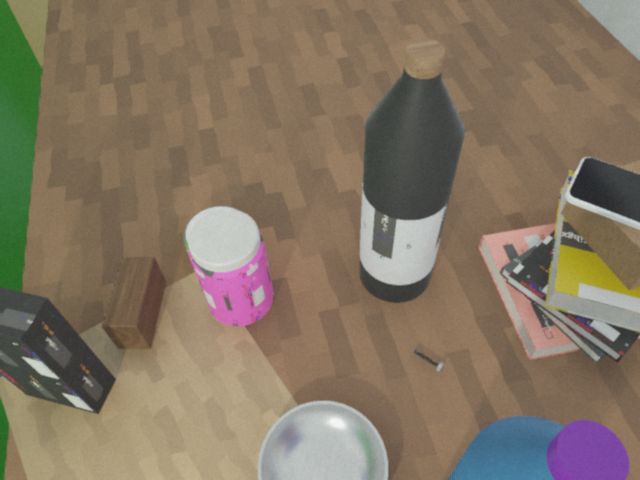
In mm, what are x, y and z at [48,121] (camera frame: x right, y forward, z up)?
(-432, 862, 189)

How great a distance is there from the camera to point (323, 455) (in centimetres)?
53.6

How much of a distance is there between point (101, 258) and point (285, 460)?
13.91 inches

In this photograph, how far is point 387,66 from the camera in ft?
3.014

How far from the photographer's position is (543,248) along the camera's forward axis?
2.023 ft

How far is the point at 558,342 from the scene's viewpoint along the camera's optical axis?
0.577 metres

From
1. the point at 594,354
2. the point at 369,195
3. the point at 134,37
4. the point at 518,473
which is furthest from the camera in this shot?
the point at 134,37

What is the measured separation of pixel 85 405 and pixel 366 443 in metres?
0.289

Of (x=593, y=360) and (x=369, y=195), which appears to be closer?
(x=369, y=195)

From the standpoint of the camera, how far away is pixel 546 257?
0.609 metres

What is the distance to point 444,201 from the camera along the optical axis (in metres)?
0.518

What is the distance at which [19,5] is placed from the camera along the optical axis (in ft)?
9.367

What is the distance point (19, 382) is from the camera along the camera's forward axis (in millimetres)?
549

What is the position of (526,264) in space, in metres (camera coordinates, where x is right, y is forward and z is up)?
(0.230, 0.604, -0.027)

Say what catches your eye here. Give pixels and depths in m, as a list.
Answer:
- box (49, 354): 0.473 m
- jar (231, 266): 0.534 m

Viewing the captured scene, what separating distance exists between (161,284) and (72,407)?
0.533ft

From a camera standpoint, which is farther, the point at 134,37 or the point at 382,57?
the point at 134,37

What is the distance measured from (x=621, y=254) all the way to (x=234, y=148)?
52.9 centimetres
